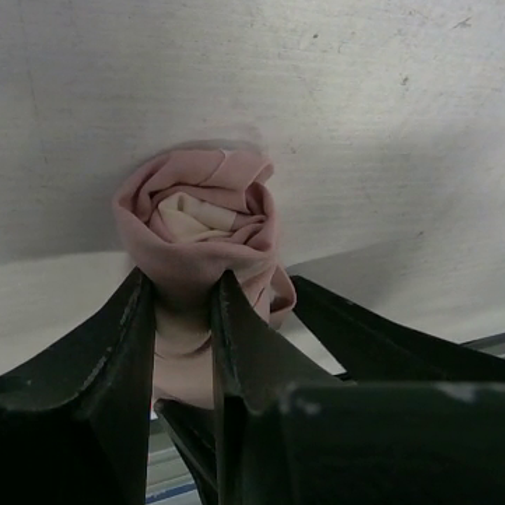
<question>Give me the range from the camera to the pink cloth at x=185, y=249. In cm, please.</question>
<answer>13 cm</answer>
